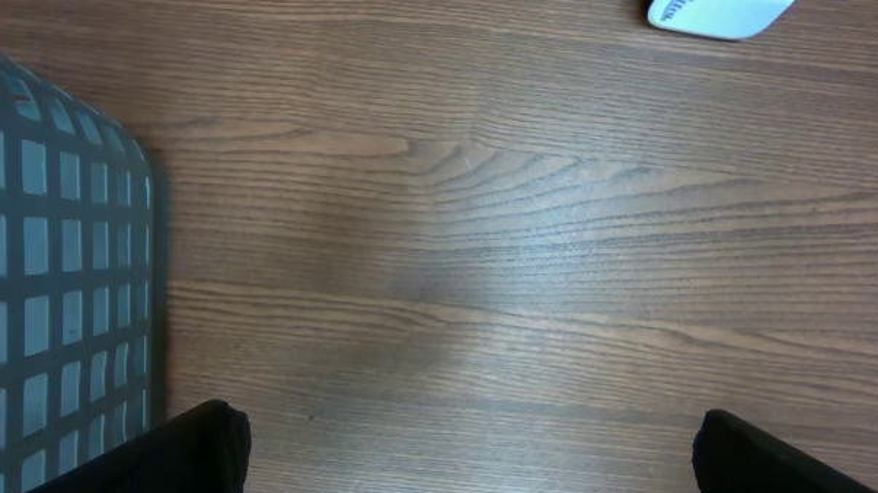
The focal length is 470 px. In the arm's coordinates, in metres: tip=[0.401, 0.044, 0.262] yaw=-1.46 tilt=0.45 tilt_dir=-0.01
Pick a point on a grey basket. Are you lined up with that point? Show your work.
Grey basket: at (82, 217)
Going straight down, the gripper lands at: (447, 303)
Gap right in the image ≈ -0.187 m
Gap up in the image ≈ 0.054 m
Image right, in the arm's axes = (cos(yaw), sin(yaw)) = (cos(-1.46), sin(-1.46)) = (0.111, -0.994)
Image up, in the arm's axes = (-sin(yaw), cos(yaw)) = (0.994, 0.111)
Move = gap right · image right + gap up · image up = -0.187 · (0.111, -0.994) + 0.054 · (0.994, 0.111) = (0.033, 0.192) m
New position = tip + move = (0.401, 0.044) + (0.033, 0.192) = (0.434, 0.236) m
Length of the move = √(0.033² + 0.192²) = 0.195 m
Lined up (within 0.02 m)? 0.195 ≥ 0.02, so no
